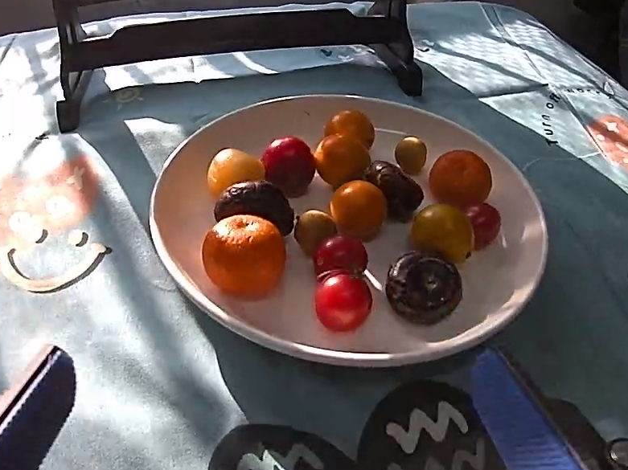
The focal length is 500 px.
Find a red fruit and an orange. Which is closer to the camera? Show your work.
Red fruit: at (287, 160), depth ~ 33.7 cm
Orange: at (242, 254), depth ~ 26.1 cm
Comparison: 26.1 < 33.7
Answer: orange
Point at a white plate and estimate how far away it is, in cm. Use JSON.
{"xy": [502, 275], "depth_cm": 28.3}
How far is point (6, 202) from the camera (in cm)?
34.2
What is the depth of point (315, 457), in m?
0.216
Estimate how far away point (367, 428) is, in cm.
22.4
